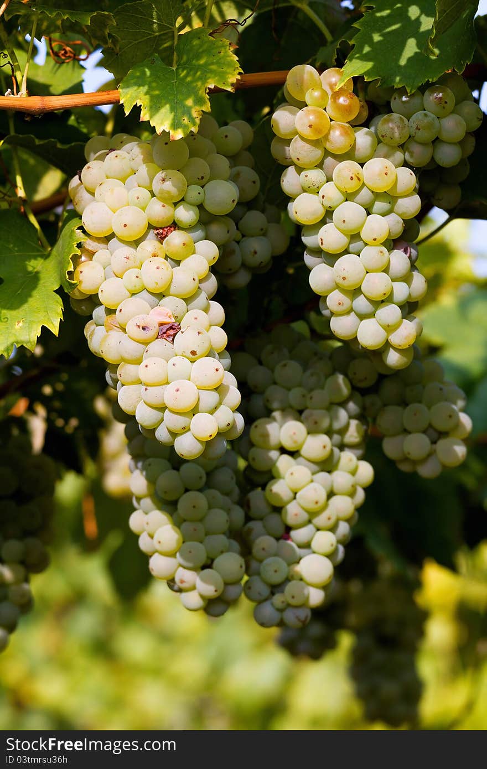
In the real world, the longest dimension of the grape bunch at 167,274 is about 14.1 centimeters.
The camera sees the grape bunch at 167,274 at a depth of 50.4 centimeters.
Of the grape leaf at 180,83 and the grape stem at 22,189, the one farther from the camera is the grape stem.
